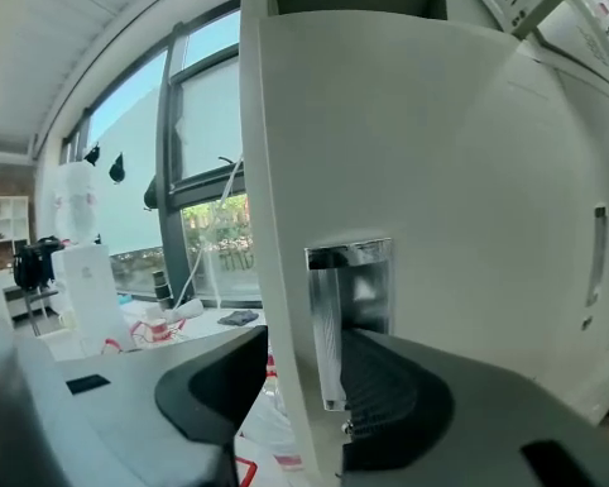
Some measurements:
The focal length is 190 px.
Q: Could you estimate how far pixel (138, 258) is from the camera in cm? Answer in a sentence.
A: The scene depth at pixel (138, 258) is 120.6 cm.
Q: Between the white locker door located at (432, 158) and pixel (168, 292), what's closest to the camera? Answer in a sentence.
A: The nearer to the camera, of the white locker door located at (432, 158) and pixel (168, 292), is the white locker door located at (432, 158).
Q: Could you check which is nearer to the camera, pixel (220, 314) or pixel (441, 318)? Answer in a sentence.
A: Pixel (220, 314) and pixel (441, 318) differ in depth, and the closer of them is pixel (441, 318).
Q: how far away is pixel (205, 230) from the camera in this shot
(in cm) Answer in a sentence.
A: Relative to the camera, pixel (205, 230) sits at a depth of 103.4 cm.
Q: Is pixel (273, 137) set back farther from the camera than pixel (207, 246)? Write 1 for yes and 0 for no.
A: 0
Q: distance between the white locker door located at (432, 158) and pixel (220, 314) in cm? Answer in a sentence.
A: The white locker door located at (432, 158) and pixel (220, 314) are 108.0 cm apart.
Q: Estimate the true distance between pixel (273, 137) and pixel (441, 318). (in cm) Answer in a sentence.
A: Pixel (441, 318) lies at a distance from pixel (273, 137) of about 16.2 cm.
